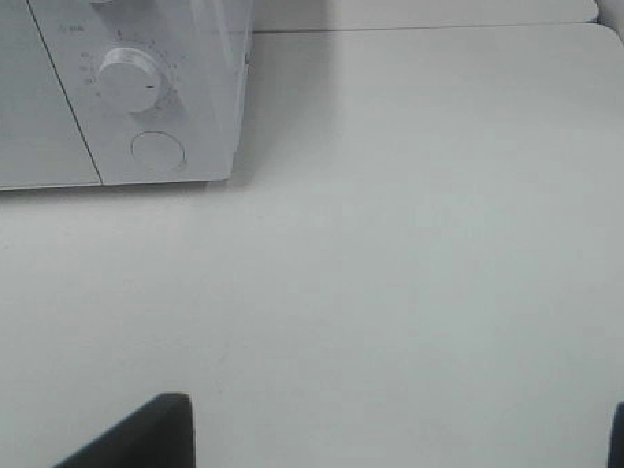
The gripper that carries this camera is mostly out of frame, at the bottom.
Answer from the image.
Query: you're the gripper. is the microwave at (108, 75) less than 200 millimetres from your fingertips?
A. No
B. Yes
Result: A. No
